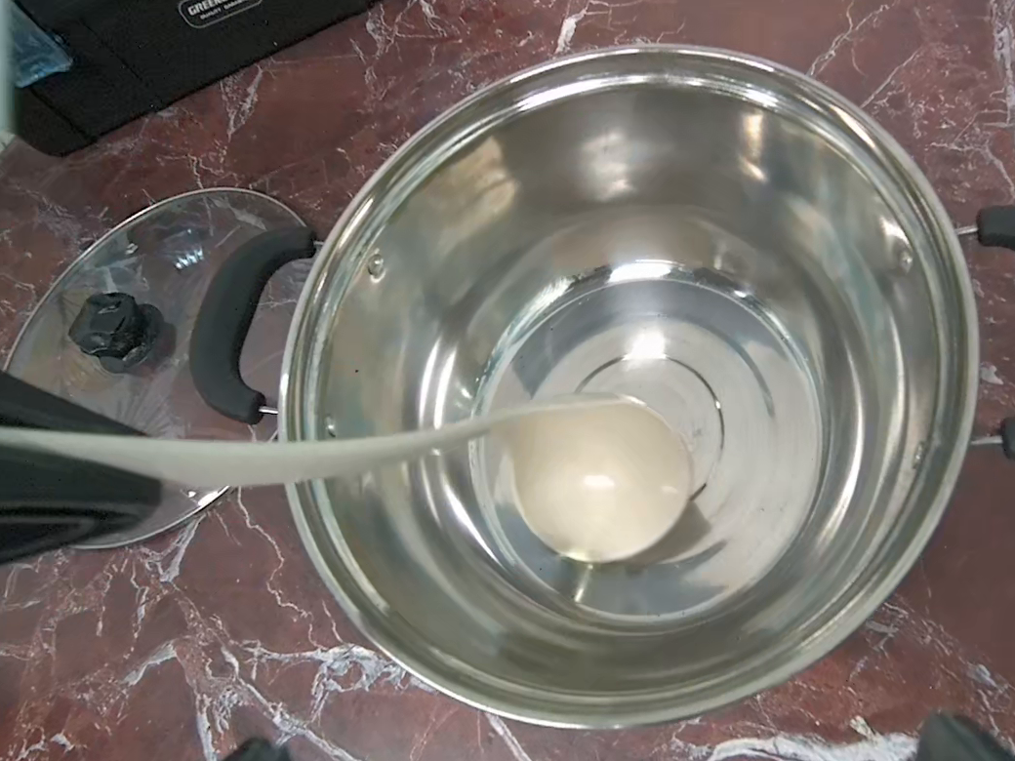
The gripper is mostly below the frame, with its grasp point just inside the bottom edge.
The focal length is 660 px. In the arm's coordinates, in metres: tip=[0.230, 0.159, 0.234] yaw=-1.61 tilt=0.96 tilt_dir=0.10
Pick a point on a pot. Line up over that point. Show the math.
Pot: at (845, 257)
Spot straight below the gripper: (697, 747)
Offset right in the picture ≈ 0.078 m
Offset up in the picture ≈ 0.171 m
Picture right, in the arm's axes = (cos(yaw), sin(yaw)) = (cos(-1.61), sin(-1.61)) = (-0.039, -0.999)
Picture up, in the arm's axes = (-sin(yaw), cos(yaw)) = (0.999, -0.039)
Move = offset right × picture right + offset up × picture up = 0.078 × (-0.039, -0.999) + 0.171 × (0.999, -0.039) = (0.168, -0.085) m
Target = tip + move = (0.230, 0.159) + (0.168, -0.085) = (0.398, 0.074) m
Distance to move = √(0.168² + (-0.085)²) = 0.188 m
Already lined up (within 0.02 m)? 0.188 ≥ 0.02, so no
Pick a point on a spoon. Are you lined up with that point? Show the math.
Spoon: at (602, 489)
Spot straight below the gripper: (697, 747)
Offset right in the picture ≈ -0.035 m
Offset up in the picture ≈ 0.099 m
Picture right, in the arm's axes = (cos(yaw), sin(yaw)) = (cos(-1.61), sin(-1.61)) = (-0.039, -0.999)
Picture up, in the arm's axes = (-sin(yaw), cos(yaw)) = (0.999, -0.039)
Move = offset right × picture right + offset up × picture up = -0.035 × (-0.039, -0.999) + 0.099 × (0.999, -0.039) = (0.100, 0.031) m
Target = tip + move = (0.230, 0.159) + (0.100, 0.031) = (0.330, 0.190) m
Distance to move = √(0.100² + 0.031²) = 0.105 m
Lined up (within 0.02 m)? 0.105 ≥ 0.02, so no
